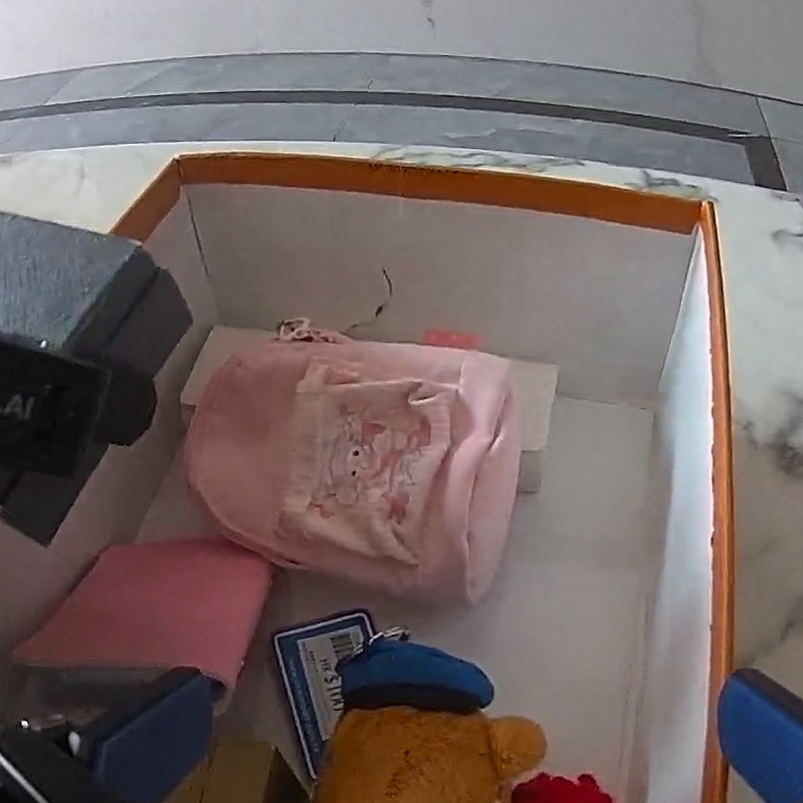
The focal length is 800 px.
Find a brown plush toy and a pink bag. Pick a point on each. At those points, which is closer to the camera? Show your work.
Brown plush toy: at (414, 785), depth ≈ 19.7 cm
Pink bag: at (354, 460), depth ≈ 27.2 cm
Comparison: 19.7 < 27.2
Closer to the camera: brown plush toy
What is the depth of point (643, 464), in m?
0.337
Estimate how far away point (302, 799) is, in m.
0.225
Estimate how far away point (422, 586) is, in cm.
27.5
